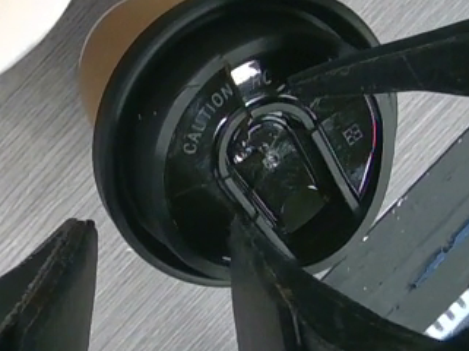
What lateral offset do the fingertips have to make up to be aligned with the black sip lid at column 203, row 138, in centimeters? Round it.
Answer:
1 cm to the right
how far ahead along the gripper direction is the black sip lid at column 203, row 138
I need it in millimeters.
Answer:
Around 15 mm
